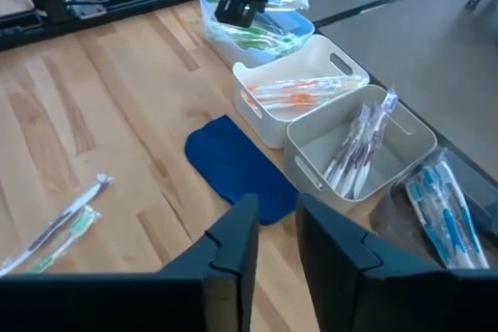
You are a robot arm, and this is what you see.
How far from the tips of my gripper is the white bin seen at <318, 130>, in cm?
around 40.3 centimetres
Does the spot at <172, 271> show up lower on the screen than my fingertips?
yes
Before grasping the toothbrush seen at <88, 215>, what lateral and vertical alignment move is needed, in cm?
left by 22.1 centimetres; down by 15.6 centimetres
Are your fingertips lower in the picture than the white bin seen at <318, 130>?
yes
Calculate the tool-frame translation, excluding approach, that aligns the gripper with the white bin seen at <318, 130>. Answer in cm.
right by 9.1 centimetres; down by 8.2 centimetres
